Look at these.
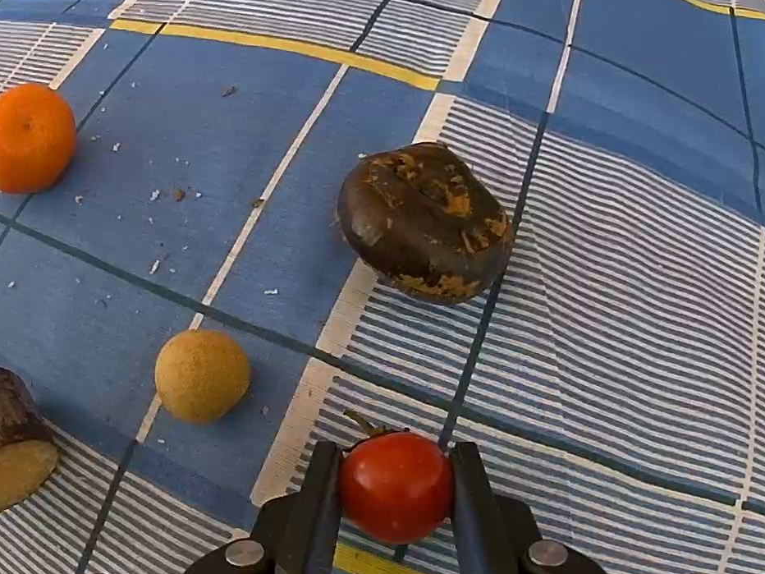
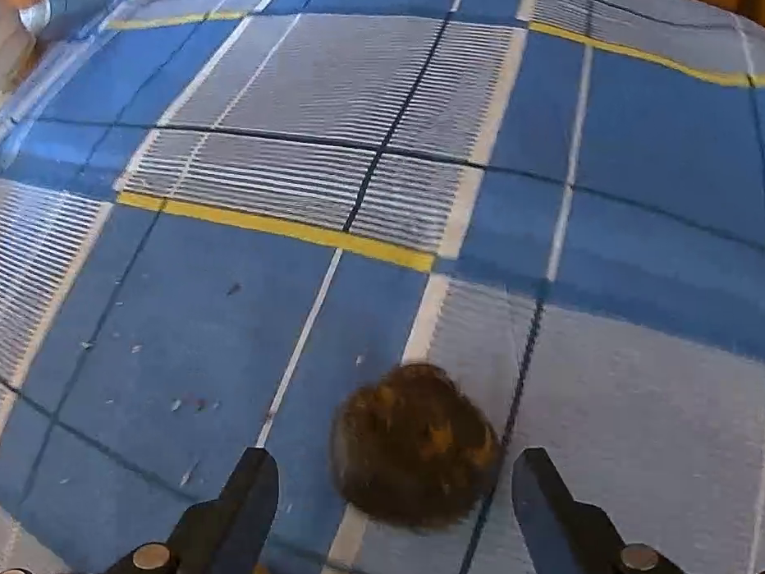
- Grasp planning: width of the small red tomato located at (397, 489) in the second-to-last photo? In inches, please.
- 1.0 inches
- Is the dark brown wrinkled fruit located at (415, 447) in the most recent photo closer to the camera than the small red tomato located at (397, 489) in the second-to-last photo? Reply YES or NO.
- NO
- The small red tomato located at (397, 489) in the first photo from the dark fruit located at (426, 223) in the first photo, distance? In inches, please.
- 2.4 inches
